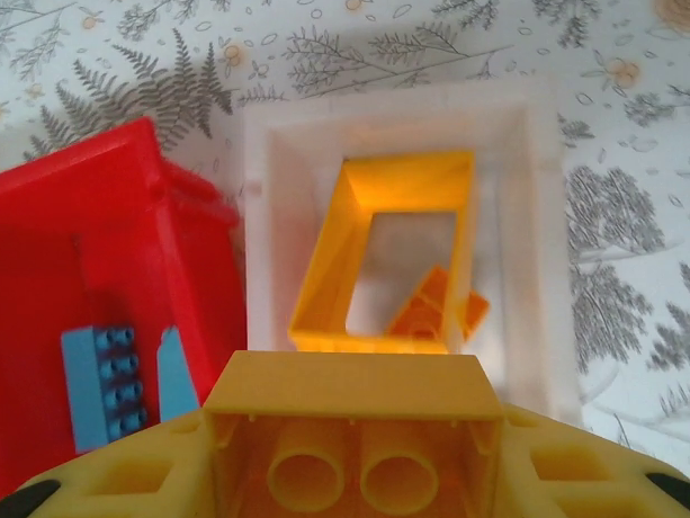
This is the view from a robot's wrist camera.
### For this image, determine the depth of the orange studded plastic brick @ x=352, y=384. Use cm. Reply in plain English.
The orange studded plastic brick @ x=352, y=384 appears at a camera distance of 7.5 cm.

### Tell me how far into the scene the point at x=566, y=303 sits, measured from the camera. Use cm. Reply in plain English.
Looking through the camera, the point at x=566, y=303 is about 15.3 cm away.

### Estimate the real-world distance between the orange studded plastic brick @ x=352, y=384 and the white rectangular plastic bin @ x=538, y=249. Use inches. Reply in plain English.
A string stretched from the orange studded plastic brick @ x=352, y=384 to the white rectangular plastic bin @ x=538, y=249 would measure 4.3 in.

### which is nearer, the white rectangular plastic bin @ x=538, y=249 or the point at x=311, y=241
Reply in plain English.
Depth-wise, of the white rectangular plastic bin @ x=538, y=249 and the point at x=311, y=241, the nearer is the white rectangular plastic bin @ x=538, y=249.

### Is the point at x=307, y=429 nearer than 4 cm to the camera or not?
Nope.

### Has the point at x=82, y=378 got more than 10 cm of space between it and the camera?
Yep.

